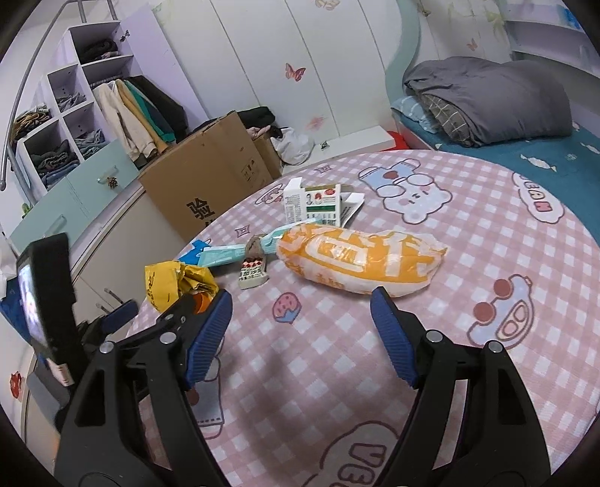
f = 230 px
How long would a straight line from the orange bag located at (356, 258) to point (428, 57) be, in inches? They're about 58.9 in apart.
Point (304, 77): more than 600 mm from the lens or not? Yes.
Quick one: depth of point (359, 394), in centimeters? 11.2 cm or so.
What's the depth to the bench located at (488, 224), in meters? Roughly 0.156 m from the viewpoint.
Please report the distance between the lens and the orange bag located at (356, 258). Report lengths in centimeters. It's about 14.9 cm away.
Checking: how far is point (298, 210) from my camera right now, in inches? Approximately 9.8 in.
